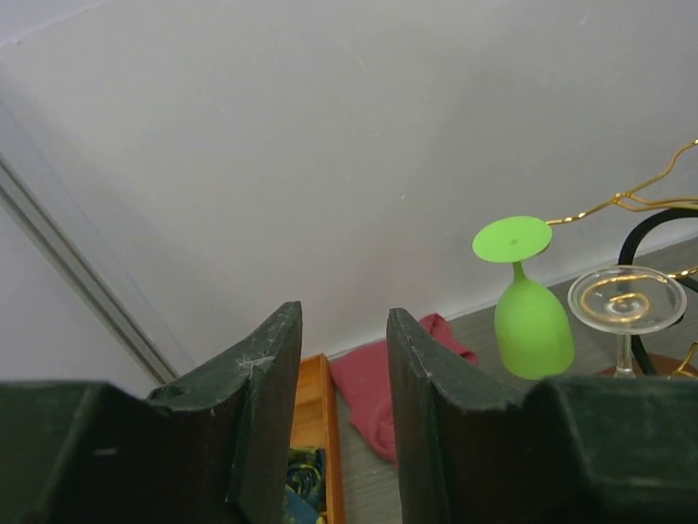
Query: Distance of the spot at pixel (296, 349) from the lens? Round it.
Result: 5 inches.
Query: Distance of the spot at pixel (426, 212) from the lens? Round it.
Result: 26 inches.
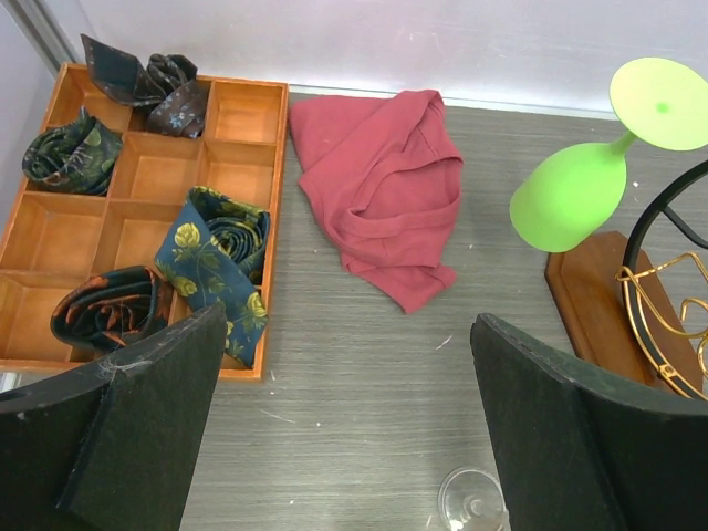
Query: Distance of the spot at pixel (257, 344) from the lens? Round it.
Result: 16 inches.
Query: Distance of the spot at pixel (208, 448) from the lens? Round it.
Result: 16 inches.
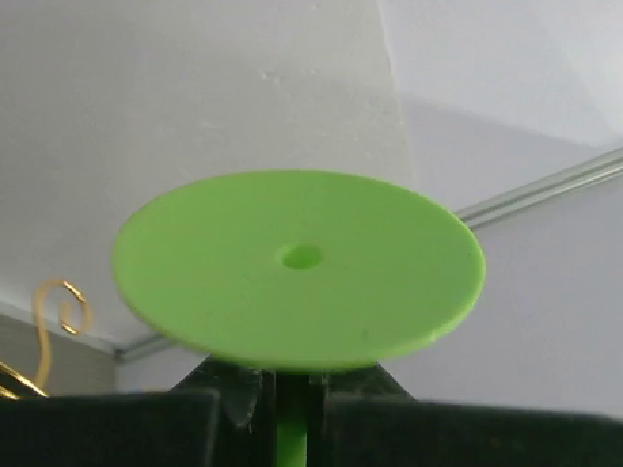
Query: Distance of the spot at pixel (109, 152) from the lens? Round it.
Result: 21 inches.
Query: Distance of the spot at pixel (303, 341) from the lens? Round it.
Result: 3 inches.
